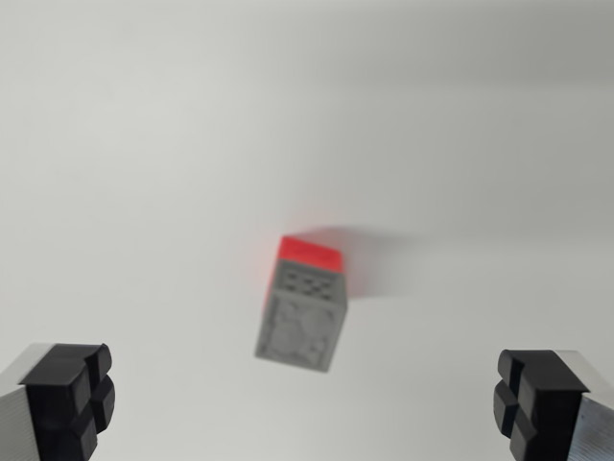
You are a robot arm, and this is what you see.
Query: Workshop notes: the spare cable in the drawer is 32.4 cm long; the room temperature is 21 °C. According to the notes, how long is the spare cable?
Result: 32.4 cm
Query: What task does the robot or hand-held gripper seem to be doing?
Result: Probably reaching to pick up blocks
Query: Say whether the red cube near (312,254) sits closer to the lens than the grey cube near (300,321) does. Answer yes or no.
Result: no
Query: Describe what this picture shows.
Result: A view between two black-padded gripper fingers shows a grey patterned block and a red block close together on a plain pale surface.
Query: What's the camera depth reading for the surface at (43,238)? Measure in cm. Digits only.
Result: 42.6
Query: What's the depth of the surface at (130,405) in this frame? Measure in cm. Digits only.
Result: 48.6
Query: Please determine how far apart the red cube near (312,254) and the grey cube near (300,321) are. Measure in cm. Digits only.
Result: 8.8
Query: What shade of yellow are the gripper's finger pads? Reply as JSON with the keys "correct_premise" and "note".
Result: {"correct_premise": false, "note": "The finger pads are black, not yellow."}
